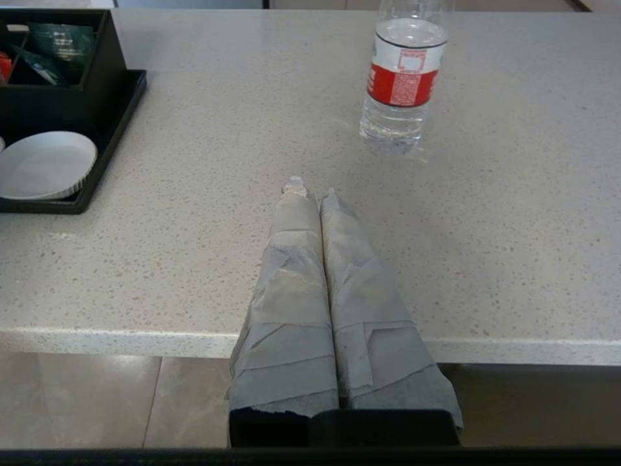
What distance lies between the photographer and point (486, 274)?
360 millimetres

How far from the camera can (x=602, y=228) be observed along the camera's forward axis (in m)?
0.401

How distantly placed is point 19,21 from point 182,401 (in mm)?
914

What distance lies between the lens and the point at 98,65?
43.2 cm

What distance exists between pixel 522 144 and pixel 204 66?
0.406 m

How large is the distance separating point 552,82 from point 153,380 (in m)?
1.080

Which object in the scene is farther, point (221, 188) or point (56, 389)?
point (56, 389)

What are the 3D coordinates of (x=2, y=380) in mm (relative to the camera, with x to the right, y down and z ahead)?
(-829, 396, 1047)

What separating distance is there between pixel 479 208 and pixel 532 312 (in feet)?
0.372

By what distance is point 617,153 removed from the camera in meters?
0.475

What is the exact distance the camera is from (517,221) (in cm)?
40.1

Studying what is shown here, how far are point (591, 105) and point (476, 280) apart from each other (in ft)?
1.118

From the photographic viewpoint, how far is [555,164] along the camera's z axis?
458 millimetres

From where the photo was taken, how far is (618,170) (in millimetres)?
457

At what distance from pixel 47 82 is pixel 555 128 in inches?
23.08

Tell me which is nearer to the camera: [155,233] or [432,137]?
[155,233]

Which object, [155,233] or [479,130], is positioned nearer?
[155,233]

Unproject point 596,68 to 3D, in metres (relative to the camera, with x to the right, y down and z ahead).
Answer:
(0.391, -0.226, 0.594)

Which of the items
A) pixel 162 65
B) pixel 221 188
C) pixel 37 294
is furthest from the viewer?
pixel 162 65

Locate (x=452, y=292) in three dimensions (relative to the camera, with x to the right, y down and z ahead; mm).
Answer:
(114, 48, 346)

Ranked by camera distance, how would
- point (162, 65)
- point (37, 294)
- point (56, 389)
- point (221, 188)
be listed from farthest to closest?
1. point (56, 389)
2. point (162, 65)
3. point (221, 188)
4. point (37, 294)

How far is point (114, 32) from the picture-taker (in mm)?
464

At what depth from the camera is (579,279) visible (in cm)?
36.2
